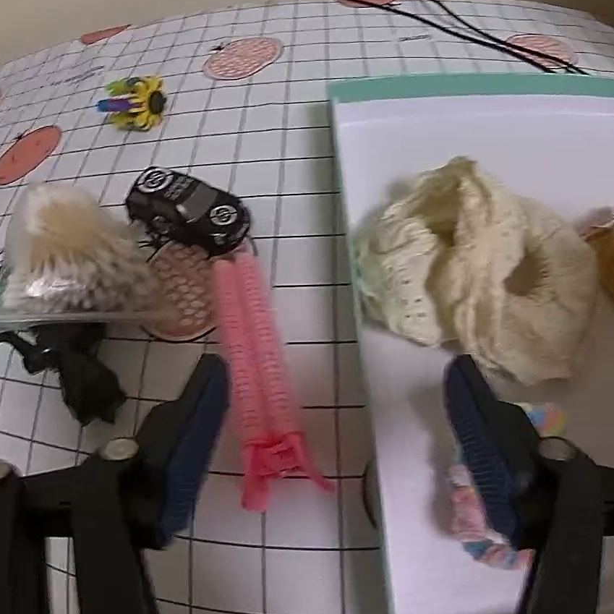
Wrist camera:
Q: Bucketing x into two bins where bin 0 is the left half, which does the black toy car fall in, column 1 or column 0?
A: Column 0.
Q: In OpenGL-style texture coordinates with v = 0 at the bottom of the image, which has the greater v, the pink comb-like strip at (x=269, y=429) or the black toy car?
A: The black toy car.
Q: In image coordinates where y increases downward, which object has the bigger y value: the black toy car or the pink comb-like strip?
A: The pink comb-like strip.
